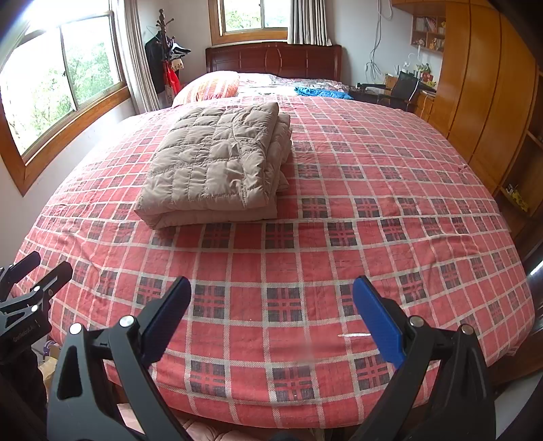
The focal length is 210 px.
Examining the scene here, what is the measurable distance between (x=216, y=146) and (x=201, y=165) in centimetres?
4.1

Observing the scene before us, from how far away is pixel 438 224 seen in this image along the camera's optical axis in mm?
293

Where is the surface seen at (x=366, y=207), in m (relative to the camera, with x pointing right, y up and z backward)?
(0.155, 0.024, -0.320)

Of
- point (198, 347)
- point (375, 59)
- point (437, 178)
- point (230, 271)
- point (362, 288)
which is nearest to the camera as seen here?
point (362, 288)

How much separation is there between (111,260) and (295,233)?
30.7 cm

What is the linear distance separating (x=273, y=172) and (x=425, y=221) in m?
0.280

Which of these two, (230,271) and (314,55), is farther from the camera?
(314,55)

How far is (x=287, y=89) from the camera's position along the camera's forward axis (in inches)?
68.98

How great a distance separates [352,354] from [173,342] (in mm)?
207

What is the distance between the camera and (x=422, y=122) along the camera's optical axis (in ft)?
2.033

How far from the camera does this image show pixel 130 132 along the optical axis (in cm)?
61.4

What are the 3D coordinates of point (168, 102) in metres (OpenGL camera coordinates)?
(-1.168, 1.343, -1.842)

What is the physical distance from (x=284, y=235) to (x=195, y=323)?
167 mm

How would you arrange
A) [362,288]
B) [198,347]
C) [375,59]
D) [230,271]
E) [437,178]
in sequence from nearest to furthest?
1. [362,288]
2. [198,347]
3. [230,271]
4. [437,178]
5. [375,59]

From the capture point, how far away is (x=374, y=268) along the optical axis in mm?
253

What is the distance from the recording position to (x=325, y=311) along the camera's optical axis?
22.1 centimetres

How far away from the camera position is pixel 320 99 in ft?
2.277

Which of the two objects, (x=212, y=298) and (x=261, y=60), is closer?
(x=212, y=298)

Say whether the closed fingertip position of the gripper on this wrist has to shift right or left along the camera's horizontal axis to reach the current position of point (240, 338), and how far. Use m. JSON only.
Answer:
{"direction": "left", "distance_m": 0.037}

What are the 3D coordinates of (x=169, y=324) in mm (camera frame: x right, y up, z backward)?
(-48, -48, -80)

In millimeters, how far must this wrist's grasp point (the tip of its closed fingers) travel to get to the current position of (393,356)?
86

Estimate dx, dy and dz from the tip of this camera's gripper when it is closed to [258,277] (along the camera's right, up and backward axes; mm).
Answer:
(-18, -33, -123)

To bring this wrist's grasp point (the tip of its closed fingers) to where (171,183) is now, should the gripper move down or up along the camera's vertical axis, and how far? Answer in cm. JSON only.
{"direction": "up", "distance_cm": 8.9}

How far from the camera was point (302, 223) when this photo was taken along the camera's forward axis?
0.995 ft

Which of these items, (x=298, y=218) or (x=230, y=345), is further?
(x=298, y=218)

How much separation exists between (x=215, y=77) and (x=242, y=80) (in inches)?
27.94

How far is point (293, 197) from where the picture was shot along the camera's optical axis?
13.30 inches
